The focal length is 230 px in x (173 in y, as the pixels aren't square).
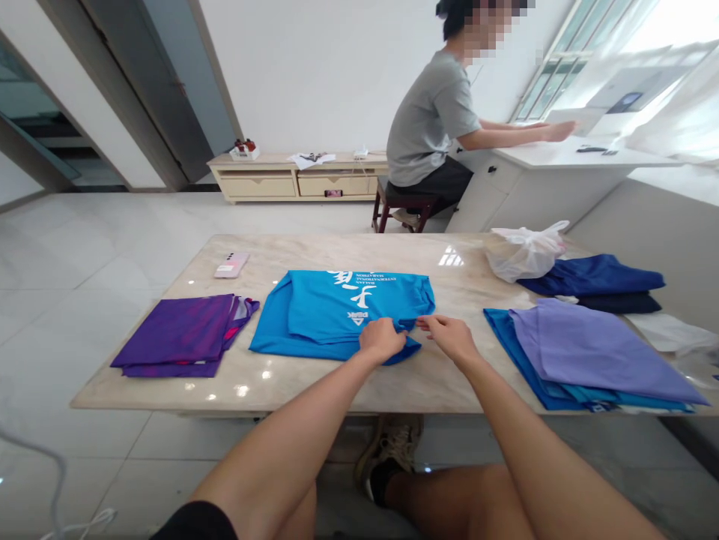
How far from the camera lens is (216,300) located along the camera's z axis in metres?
0.577

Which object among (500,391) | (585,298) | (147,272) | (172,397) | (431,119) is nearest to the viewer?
(500,391)

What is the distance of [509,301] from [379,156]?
1771mm

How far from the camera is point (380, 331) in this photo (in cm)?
44.4

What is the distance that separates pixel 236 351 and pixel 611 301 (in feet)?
2.905

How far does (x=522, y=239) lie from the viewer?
644 millimetres

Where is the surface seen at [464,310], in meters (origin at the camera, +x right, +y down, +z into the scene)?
(0.260, 0.135, 0.619)

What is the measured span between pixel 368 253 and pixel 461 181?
83.5 cm

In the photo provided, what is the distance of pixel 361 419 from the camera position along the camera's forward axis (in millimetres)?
1247

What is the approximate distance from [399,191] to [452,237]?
60.5cm

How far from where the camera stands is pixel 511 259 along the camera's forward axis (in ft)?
2.190

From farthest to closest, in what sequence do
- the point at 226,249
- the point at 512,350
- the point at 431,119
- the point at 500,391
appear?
the point at 431,119
the point at 226,249
the point at 512,350
the point at 500,391

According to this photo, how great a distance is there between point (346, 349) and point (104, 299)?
5.036 feet

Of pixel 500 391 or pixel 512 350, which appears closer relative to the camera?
pixel 500 391

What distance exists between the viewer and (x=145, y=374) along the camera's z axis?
0.421 metres

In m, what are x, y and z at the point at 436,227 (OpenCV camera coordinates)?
(0.446, -0.330, 1.439)

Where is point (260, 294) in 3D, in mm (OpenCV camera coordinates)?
(-272, 87, 612)

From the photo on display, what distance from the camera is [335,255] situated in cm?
76.1

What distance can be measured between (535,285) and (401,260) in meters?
0.367

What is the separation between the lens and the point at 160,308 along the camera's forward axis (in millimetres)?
539

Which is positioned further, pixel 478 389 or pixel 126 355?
pixel 126 355

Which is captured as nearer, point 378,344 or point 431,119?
point 378,344

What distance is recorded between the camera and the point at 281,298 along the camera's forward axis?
0.593m
